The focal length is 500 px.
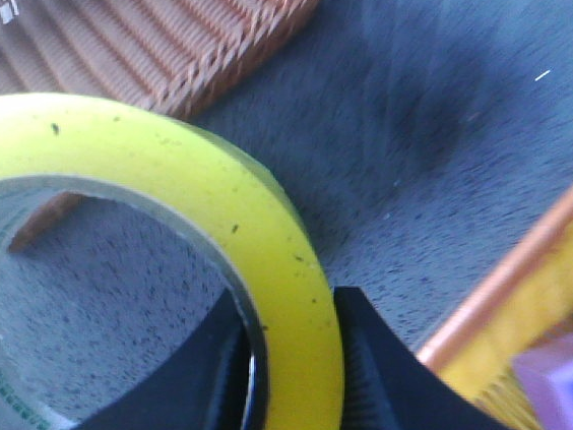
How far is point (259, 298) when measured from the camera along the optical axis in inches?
3.39

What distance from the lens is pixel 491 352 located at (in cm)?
25.9

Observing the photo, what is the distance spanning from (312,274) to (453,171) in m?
0.247

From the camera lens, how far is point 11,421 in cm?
12.3

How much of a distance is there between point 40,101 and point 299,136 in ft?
0.852

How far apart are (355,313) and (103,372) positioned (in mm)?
253

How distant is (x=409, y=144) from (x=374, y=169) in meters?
0.028

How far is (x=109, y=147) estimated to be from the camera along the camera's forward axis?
8.1cm

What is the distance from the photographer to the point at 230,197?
0.277 feet

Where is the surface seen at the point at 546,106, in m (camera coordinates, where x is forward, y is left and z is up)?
(0.316, -0.165, 0.069)

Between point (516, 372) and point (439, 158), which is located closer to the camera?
point (516, 372)

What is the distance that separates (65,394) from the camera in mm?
302

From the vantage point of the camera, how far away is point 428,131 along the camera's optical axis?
1.056 feet

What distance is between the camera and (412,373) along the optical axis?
78 mm

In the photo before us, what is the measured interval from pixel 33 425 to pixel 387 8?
333 millimetres

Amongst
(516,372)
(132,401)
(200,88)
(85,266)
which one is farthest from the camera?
(85,266)

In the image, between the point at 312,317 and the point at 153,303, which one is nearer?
the point at 312,317

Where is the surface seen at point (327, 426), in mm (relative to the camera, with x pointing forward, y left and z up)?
(66, -5, -27)

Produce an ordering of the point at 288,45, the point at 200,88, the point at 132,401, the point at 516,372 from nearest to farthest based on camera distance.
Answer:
the point at 132,401 → the point at 516,372 → the point at 200,88 → the point at 288,45

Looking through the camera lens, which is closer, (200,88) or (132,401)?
(132,401)

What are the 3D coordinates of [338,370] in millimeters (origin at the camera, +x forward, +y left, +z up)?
(79, -8, -24)

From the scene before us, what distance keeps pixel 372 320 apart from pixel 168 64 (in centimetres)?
31.5

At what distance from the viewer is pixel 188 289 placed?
0.310 meters
